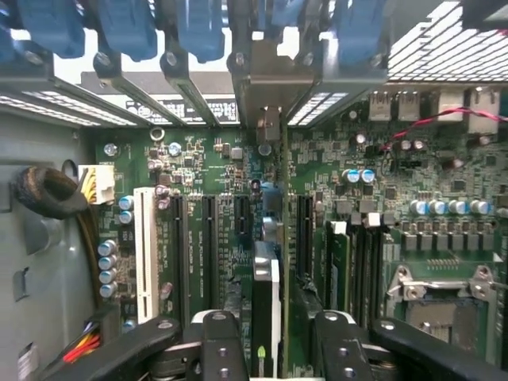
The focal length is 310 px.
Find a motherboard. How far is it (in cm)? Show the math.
Location: (363, 229)
Edge pixels: (99, 255), (502, 227)
Span in the image = √((502 − 99)² + (255 − 227)²) = 404 px
Physical span ≈ 26.8 cm
Depth = focal length × physical span / span in the image = 310 × 26.8 / 404 = 20.6 cm
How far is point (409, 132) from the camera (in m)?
0.201
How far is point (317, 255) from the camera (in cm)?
20.8
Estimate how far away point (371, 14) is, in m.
0.078
